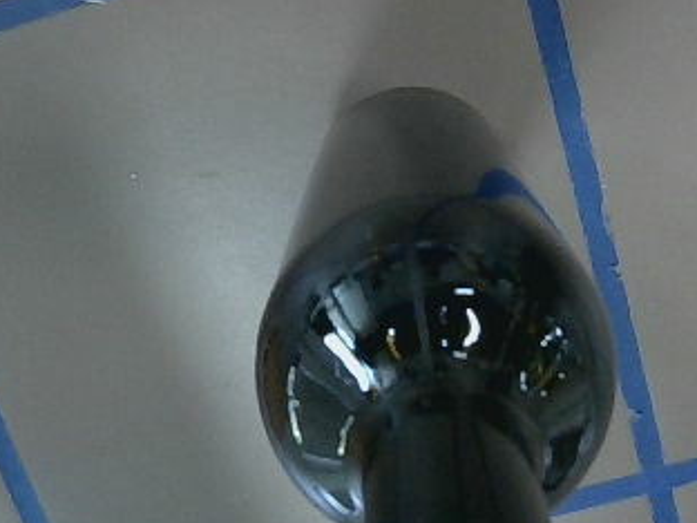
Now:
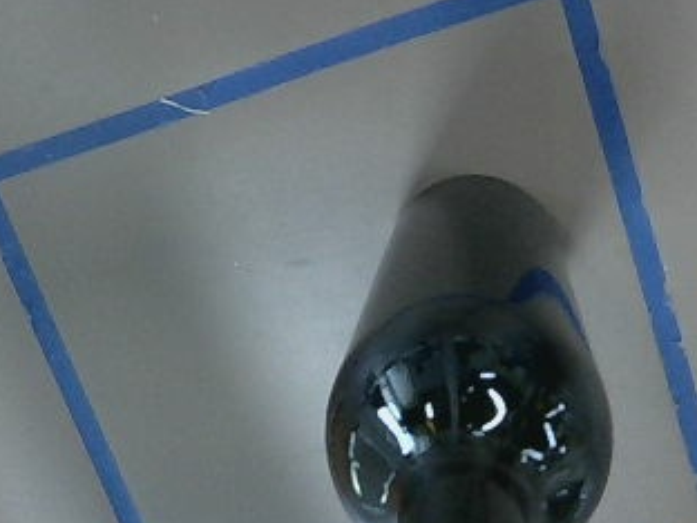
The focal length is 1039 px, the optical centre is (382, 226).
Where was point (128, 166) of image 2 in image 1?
[10, 62]
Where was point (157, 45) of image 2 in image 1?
out of view
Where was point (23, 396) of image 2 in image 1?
out of view
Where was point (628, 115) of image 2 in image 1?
[570, 17]
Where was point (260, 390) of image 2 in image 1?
[159, 318]
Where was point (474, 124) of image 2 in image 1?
[403, 23]
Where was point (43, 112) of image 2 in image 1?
out of view
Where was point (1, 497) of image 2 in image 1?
out of view
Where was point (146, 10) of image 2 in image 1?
out of view
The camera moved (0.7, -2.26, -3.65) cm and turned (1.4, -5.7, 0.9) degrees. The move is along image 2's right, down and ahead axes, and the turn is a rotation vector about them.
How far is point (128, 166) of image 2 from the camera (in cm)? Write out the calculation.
Match in image 1: (10, 62)
Lens distortion: small
With the camera's turn undone = (10, 62) rotated by (-1.4, 5.7, -0.9) degrees = (122, 97)
Parallax in y = 97 - 166 = -69 px
Pixels from centre = 97 - 226 = -129 px
Depth = (focal length * move down - pixels from centre * move ahead) / parallax = (1039 * (-2.26) - (-129) * (-3.65)) / (-69) = (-2348.14 - 470.85) / (-69) = -2818.99 / (-69) = 40.9 cm
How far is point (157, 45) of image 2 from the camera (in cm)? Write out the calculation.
Match in image 1: out of view, so can't triangulate
Estimated depth: about 39.5 cm
